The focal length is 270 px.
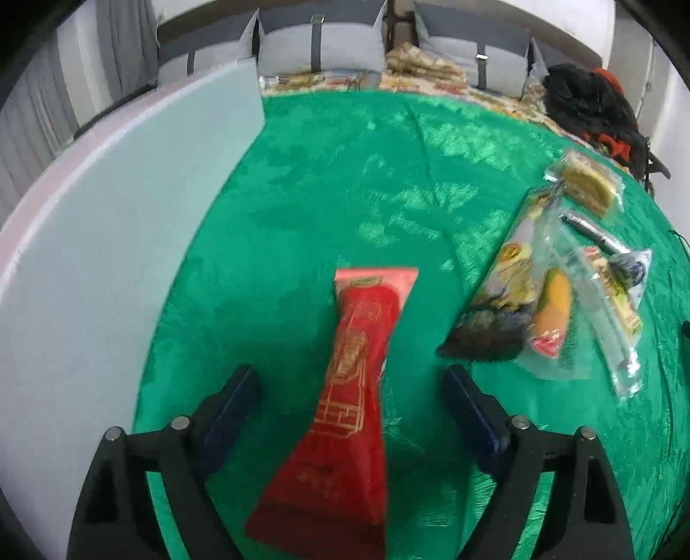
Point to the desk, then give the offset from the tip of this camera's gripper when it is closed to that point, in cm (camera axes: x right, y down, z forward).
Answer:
(345, 181), offset (-0.2, -12.7, 7.1)

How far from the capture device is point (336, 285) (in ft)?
0.459

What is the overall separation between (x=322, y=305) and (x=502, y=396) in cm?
10.4

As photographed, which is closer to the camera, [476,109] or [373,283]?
[373,283]

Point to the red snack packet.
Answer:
(345, 401)

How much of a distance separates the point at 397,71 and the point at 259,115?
933 millimetres

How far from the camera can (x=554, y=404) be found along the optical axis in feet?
0.336

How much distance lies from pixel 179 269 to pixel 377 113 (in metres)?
0.308

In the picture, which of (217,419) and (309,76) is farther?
(309,76)

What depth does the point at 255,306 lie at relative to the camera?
13.9 centimetres

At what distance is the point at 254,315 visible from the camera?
13.6 centimetres

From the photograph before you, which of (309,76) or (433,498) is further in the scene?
(309,76)

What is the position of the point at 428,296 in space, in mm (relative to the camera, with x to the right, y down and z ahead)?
(44, 0, 141)

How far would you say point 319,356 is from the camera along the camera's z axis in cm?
12.4

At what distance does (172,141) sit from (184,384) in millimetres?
147

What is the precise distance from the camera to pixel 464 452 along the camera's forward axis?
97 millimetres

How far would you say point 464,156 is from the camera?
0.762 ft

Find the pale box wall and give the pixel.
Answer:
(108,259)

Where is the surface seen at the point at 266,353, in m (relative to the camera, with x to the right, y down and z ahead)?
(-0.040, 0.028, 0.125)

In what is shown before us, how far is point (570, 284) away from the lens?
0.416 feet
